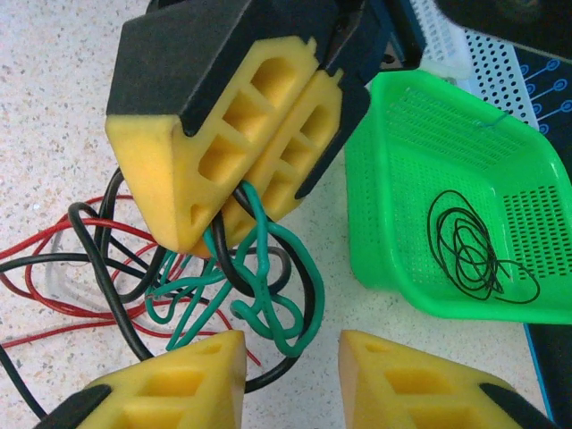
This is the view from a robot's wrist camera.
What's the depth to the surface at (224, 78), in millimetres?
74
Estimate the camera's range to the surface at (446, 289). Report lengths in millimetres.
442
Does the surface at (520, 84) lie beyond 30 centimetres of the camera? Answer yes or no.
Yes.
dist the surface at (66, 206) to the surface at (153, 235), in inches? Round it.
8
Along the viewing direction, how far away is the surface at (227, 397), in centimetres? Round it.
7
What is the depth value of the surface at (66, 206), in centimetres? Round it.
26
